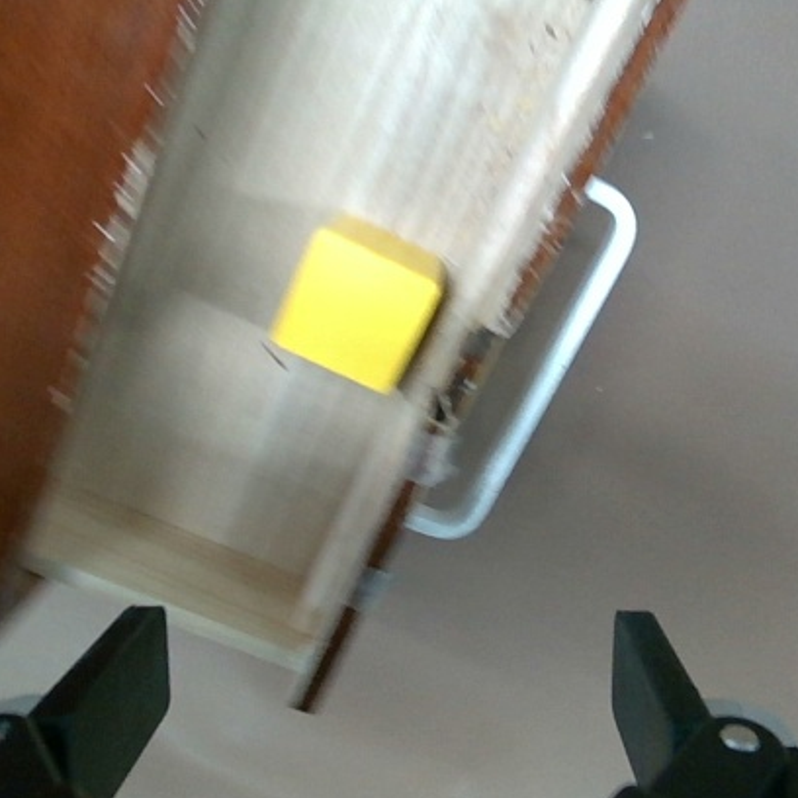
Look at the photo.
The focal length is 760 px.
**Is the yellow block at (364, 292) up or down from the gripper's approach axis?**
up

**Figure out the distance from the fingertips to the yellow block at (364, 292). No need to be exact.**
143 mm

